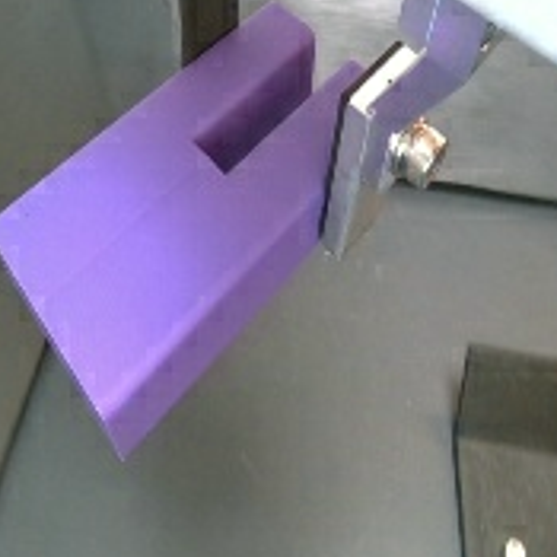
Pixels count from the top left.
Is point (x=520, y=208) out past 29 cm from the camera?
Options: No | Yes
Yes
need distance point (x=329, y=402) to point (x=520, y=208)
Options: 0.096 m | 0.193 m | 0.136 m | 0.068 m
0.193 m
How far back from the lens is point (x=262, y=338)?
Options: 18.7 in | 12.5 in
12.5 in
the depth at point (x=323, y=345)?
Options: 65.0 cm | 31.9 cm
31.9 cm
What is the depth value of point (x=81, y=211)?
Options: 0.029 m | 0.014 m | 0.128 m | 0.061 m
0.128 m
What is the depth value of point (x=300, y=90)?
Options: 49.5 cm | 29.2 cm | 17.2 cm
17.2 cm
